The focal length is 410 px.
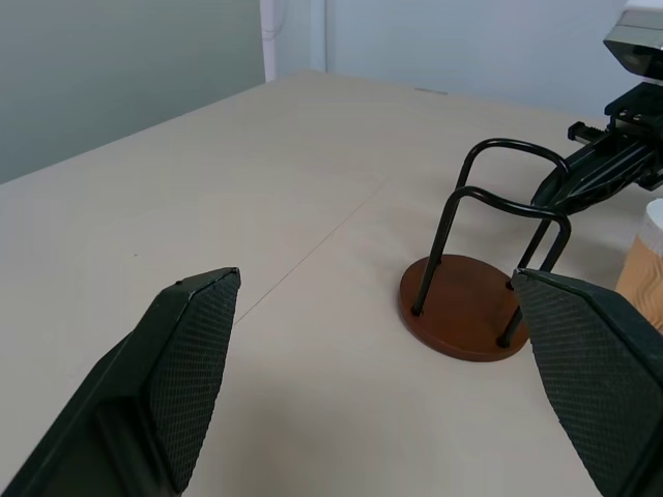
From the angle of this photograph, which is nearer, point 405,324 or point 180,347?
point 180,347

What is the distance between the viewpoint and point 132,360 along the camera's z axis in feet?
0.203

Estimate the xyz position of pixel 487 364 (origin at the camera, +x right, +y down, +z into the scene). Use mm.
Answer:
(106, 79, 275)

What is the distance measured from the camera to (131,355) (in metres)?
0.062

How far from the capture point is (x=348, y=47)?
99.4 cm

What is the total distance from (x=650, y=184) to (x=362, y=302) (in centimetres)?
20.5

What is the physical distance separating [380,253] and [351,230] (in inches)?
1.82

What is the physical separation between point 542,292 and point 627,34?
0.727 feet

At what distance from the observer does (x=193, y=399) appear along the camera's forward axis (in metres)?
0.074

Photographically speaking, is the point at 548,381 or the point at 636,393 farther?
the point at 548,381

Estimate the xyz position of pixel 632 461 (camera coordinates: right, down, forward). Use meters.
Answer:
(0.047, 0.033, 0.063)

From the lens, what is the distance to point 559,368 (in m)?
0.083

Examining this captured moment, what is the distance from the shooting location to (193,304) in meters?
0.074

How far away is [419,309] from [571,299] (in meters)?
0.223

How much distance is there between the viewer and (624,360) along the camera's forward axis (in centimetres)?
6.4

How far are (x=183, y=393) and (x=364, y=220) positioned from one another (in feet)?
1.171

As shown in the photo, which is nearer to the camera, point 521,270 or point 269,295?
point 521,270

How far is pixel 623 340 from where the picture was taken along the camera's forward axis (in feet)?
0.214

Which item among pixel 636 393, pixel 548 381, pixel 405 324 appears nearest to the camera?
pixel 636 393

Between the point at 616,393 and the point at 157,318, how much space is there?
0.078 m

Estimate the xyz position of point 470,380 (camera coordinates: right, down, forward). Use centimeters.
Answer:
(9.2, 8.7, 26.6)

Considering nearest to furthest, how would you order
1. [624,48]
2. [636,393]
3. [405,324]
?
[636,393]
[624,48]
[405,324]

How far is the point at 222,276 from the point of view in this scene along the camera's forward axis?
93mm
